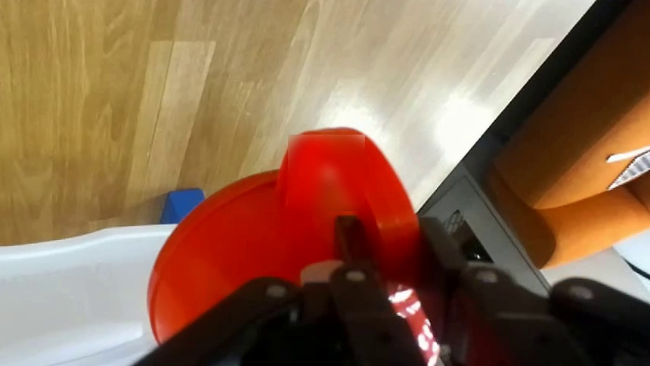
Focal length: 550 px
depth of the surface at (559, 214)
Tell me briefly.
Estimated at 7.8 feet.
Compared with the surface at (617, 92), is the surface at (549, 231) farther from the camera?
yes
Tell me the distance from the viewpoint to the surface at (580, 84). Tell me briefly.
The camera is 6.9 feet from the surface at (580, 84).
